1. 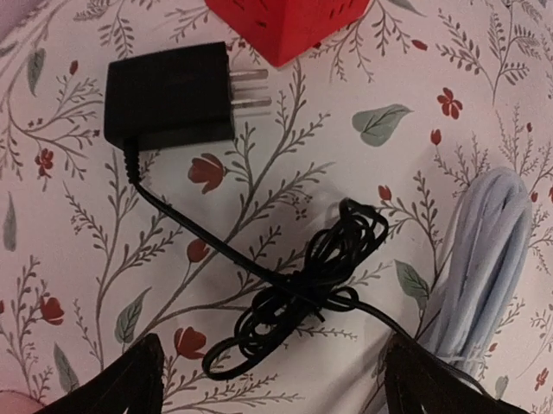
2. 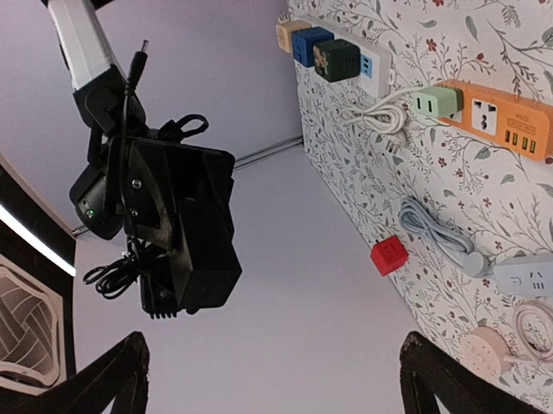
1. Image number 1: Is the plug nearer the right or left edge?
left
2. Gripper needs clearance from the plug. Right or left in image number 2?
left
